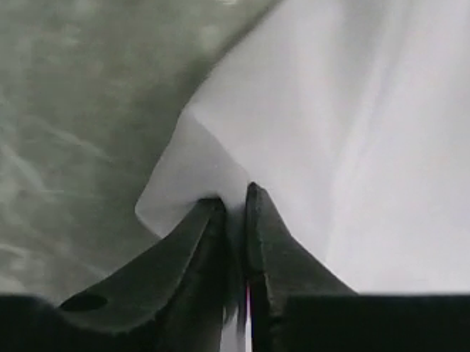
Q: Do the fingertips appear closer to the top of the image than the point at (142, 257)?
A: yes
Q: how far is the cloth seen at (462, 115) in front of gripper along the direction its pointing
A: roughly 5.8 centimeters
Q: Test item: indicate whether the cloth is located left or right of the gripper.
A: right
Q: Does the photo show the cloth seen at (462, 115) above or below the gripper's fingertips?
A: above
